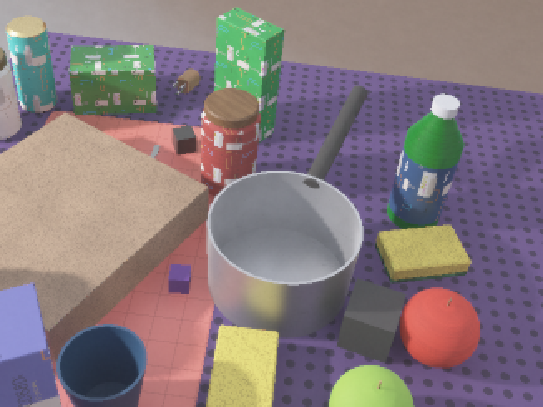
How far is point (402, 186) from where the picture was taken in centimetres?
86.6

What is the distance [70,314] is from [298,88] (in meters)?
0.56

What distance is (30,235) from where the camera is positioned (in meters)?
0.77

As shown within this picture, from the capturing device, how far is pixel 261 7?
252.7 cm

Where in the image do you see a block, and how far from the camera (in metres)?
[371,319], 0.729 metres

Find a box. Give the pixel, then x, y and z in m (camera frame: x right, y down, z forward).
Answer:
(249, 60), at (-0.029, -0.190, 0.917)

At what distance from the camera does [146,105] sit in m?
1.02

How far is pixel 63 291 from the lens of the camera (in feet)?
2.36

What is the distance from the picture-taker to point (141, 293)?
2.612ft

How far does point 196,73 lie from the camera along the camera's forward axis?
107.4cm

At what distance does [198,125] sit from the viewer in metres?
1.02

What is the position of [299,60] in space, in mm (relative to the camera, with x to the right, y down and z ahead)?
(93, -473, 2292)

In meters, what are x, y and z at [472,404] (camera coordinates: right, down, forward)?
(0.207, 0.206, 0.730)

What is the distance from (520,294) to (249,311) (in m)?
0.33

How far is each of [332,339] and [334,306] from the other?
3.7 cm

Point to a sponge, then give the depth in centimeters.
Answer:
(243, 377), 69.7 centimeters
